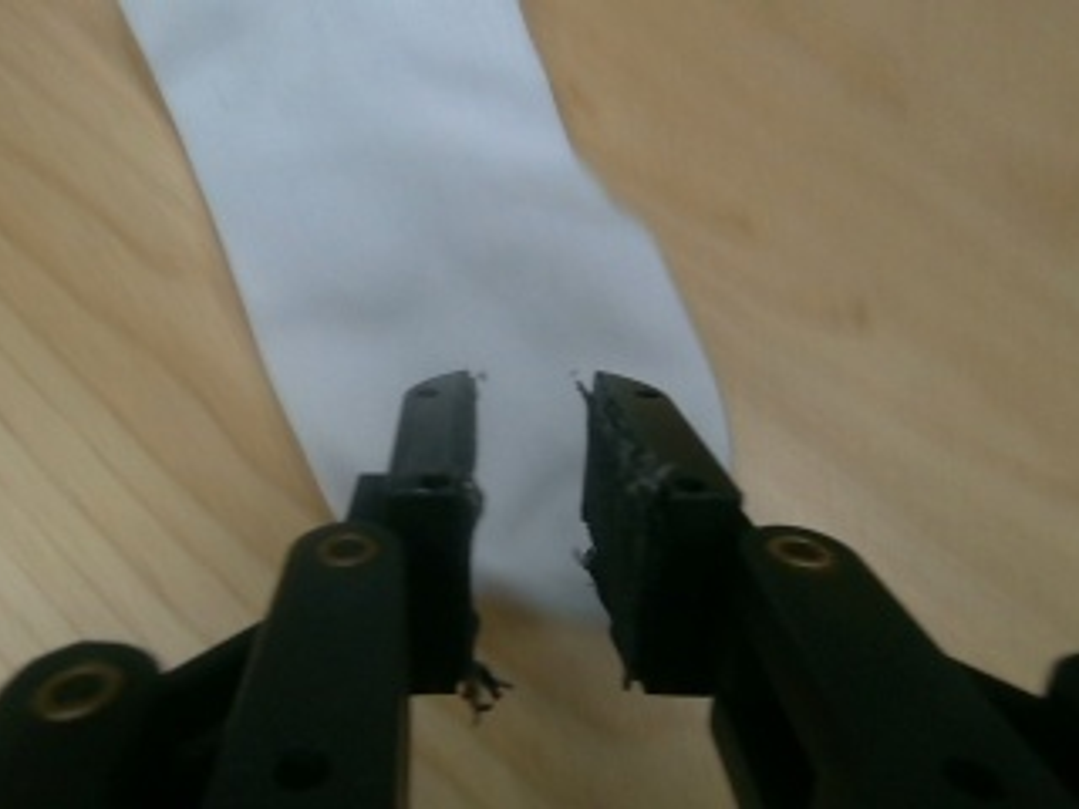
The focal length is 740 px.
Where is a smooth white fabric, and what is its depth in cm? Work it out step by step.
Position in the image: (436, 251)
Edges: (259, 350), (605, 198)
Span in pixels = √((605 − 259)² + (350 − 198)²) = 378 px
True span ≈ 8.4 cm
Distance from the camera = focal length × true span / span in pixels = 740 × 8.4 / 378 = 16.4 cm
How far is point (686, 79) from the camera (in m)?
0.18
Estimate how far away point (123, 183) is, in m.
0.15
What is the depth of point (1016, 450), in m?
0.16
